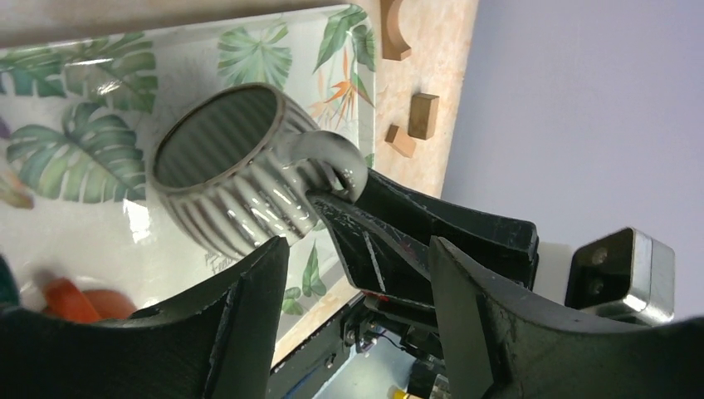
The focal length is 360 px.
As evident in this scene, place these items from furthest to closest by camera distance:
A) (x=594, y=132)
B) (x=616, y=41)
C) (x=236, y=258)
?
(x=594, y=132) > (x=616, y=41) > (x=236, y=258)

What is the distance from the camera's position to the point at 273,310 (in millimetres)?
124

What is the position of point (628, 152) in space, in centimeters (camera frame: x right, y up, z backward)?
(45.8, 8.0, -60.1)

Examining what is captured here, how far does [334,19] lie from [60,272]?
279 millimetres

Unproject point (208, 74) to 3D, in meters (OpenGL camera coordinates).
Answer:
(-0.099, 0.083, -0.237)

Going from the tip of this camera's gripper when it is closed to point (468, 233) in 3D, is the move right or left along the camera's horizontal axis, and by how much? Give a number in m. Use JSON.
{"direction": "right", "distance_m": 0.061}

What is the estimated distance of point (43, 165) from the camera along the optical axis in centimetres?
17.8

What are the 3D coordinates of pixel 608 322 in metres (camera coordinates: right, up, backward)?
(0.047, -0.023, -0.067)

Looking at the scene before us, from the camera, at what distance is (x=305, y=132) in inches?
7.06

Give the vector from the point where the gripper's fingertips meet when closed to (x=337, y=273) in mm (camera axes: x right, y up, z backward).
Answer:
(-26, -74, -310)

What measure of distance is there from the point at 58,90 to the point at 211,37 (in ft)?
0.302

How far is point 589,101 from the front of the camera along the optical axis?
23.96 inches

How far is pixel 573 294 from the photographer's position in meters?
0.187

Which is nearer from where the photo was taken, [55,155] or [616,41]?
[55,155]

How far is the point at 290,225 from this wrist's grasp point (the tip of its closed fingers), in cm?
5.6

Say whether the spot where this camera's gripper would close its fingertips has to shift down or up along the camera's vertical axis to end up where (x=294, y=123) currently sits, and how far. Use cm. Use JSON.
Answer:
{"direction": "up", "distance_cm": 5.9}

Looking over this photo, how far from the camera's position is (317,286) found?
433 millimetres

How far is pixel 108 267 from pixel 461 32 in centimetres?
58.2

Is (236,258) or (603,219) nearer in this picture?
(236,258)

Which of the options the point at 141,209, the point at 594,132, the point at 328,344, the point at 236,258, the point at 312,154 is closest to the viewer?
the point at 312,154

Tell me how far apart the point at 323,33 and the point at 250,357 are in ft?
0.955

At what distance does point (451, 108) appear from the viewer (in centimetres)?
65.4

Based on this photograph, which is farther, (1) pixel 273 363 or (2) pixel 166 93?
(1) pixel 273 363

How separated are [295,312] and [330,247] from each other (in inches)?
3.34

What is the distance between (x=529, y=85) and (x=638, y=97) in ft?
0.545

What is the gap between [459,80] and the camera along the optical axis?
0.643 meters

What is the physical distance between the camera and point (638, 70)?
560 millimetres
